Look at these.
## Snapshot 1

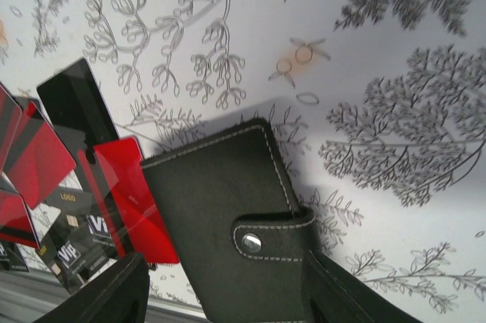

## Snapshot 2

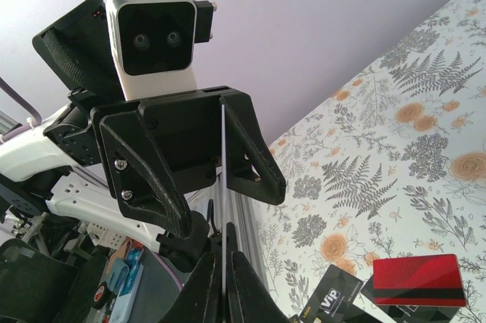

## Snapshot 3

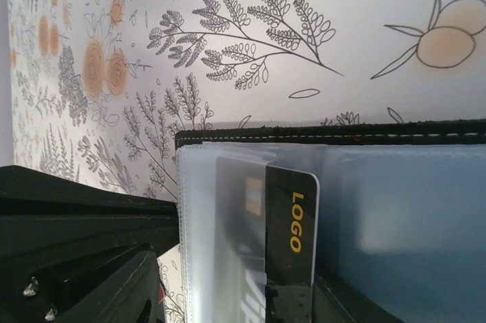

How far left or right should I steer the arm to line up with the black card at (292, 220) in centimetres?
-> 1.7 cm right
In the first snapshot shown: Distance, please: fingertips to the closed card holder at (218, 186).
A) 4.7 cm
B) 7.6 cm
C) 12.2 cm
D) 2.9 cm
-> A)
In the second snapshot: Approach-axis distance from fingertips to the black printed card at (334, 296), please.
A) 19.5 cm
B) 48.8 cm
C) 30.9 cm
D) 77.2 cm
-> A)
